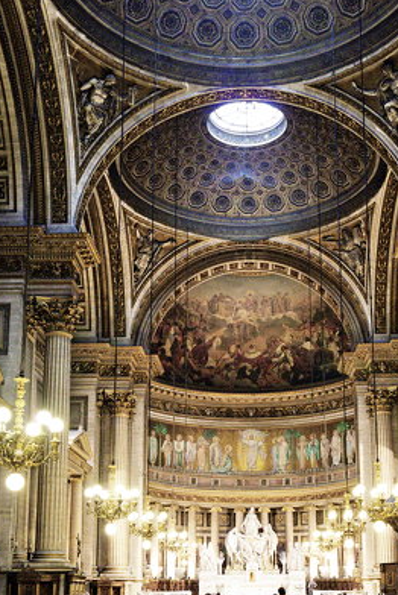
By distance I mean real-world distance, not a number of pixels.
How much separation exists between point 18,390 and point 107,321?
71.2 feet

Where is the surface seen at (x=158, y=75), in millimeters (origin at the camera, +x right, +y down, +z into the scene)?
(-1196, -6680, 27759)

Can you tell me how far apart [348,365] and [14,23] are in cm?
2154

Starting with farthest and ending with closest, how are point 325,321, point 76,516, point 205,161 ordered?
point 325,321
point 205,161
point 76,516

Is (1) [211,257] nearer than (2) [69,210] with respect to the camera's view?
No

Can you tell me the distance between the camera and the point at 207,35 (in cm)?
2878

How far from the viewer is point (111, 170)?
33619 millimetres

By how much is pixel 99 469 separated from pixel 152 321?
7.30 m

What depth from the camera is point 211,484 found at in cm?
4417

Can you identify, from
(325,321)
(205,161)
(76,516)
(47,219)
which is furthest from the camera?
(325,321)

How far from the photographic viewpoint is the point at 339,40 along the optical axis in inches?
1093

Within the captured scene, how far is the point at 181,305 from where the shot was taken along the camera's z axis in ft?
140

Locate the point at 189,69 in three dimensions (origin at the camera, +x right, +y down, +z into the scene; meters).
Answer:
(-0.28, -7.05, 28.49)

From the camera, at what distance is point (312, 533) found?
42282mm

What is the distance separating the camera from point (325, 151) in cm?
3483

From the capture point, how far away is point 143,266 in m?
36.9

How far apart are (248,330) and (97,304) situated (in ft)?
37.5

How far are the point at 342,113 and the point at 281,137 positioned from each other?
7849mm

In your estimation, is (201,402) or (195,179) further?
(201,402)

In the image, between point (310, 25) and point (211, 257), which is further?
point (211, 257)

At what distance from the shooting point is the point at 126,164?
3417 centimetres

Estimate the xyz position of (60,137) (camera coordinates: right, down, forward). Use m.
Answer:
(-3.81, -4.34, 25.03)

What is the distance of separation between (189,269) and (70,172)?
47.9 feet
